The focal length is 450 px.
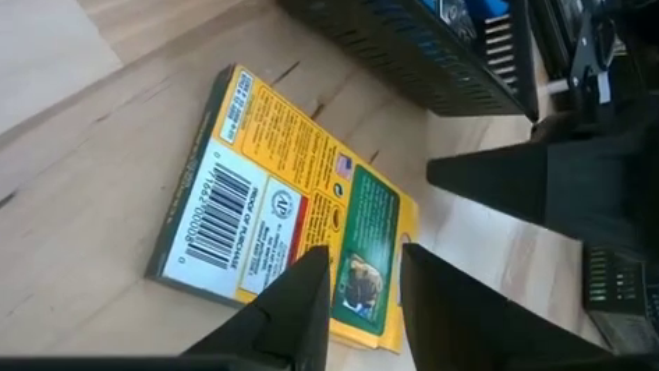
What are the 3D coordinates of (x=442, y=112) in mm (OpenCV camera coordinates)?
(64, -42, 256)

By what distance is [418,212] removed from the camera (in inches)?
9.31

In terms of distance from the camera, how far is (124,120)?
12.6 centimetres

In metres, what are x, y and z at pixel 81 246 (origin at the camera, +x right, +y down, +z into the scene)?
(-0.062, 0.015, 0.112)

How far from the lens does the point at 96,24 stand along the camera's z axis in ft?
0.41

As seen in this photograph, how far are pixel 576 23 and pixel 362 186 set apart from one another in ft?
1.70

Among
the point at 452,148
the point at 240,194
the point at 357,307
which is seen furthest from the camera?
the point at 452,148

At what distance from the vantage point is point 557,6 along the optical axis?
48.3cm

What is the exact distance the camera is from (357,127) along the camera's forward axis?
0.21 meters

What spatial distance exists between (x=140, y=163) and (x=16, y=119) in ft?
0.10

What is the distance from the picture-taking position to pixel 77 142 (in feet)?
0.38

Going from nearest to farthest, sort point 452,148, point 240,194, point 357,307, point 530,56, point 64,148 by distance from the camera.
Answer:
1. point 64,148
2. point 240,194
3. point 357,307
4. point 530,56
5. point 452,148

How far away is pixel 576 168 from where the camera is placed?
0.16 meters

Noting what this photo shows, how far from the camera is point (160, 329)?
124 millimetres

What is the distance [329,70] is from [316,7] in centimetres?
3.0

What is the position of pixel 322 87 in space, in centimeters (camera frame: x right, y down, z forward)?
(-0.3, -4.2, 19.3)

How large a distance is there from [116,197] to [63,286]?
0.03 m

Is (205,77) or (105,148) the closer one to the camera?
(105,148)

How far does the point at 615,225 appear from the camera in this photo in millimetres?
159

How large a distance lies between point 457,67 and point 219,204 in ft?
0.41

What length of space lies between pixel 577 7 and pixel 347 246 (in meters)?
0.57

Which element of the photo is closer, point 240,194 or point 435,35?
point 240,194

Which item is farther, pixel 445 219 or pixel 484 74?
pixel 445 219
